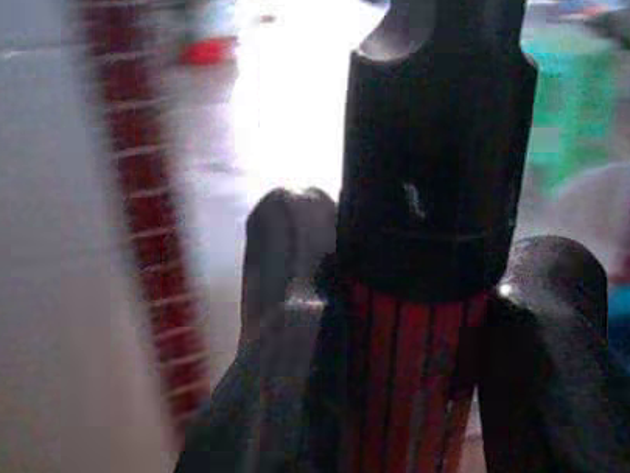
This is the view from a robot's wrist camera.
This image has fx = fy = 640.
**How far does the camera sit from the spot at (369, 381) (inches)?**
~3.3 in

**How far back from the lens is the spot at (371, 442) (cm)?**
~8.9 cm

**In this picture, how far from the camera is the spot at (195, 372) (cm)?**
~82.6 cm

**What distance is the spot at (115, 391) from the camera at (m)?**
~0.824 m

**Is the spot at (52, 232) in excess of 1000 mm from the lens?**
No

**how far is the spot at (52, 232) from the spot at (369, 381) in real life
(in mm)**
~676 mm

